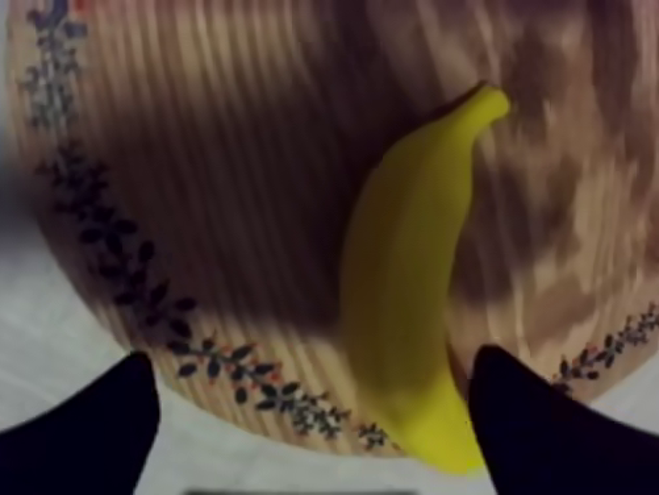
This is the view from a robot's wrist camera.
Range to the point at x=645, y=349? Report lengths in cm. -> 20.0 cm, roughly.
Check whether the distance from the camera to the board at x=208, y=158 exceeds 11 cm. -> yes
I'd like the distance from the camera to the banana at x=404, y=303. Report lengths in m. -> Looks like 0.142 m.
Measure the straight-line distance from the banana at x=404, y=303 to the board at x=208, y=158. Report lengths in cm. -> The distance is about 7.2 cm.
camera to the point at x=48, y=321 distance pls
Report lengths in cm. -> Close to 17.0 cm.
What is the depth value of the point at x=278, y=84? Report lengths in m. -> 0.144 m, roughly.
